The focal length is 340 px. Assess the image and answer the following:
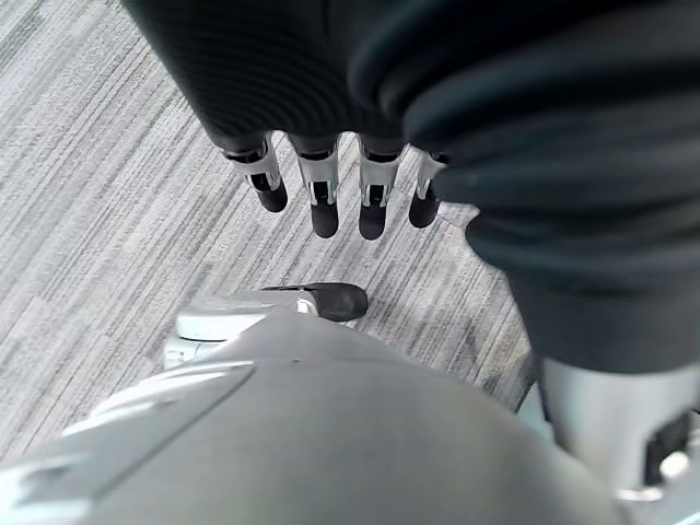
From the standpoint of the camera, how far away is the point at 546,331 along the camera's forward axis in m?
0.07

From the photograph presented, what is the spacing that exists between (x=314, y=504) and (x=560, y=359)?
2.26 inches

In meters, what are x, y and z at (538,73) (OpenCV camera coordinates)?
(0.024, -0.027, 0.044)

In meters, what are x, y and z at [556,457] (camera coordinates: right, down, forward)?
(0.050, 0.044, 0.086)

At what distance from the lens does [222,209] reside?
1.758 feet

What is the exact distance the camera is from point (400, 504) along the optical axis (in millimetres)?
70

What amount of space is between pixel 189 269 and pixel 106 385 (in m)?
0.21

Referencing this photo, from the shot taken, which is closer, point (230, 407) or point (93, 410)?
point (230, 407)

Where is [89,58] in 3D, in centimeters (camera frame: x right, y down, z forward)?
(-42.4, -35.6, 53.6)

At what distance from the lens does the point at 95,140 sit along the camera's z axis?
1.727 ft

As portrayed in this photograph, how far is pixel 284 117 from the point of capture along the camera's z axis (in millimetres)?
80

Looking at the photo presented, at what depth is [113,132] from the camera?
530 millimetres

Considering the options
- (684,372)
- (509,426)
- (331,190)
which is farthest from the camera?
(331,190)

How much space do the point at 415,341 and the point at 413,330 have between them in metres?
0.02

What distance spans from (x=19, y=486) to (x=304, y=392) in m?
0.07

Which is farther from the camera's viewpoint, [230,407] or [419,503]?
[230,407]

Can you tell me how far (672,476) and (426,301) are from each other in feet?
1.55

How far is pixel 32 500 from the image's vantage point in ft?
0.21

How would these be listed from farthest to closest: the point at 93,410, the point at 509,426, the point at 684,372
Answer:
the point at 93,410 > the point at 509,426 > the point at 684,372

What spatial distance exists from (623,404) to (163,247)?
22.99 inches

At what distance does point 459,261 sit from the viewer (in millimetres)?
565

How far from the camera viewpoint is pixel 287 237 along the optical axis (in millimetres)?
539
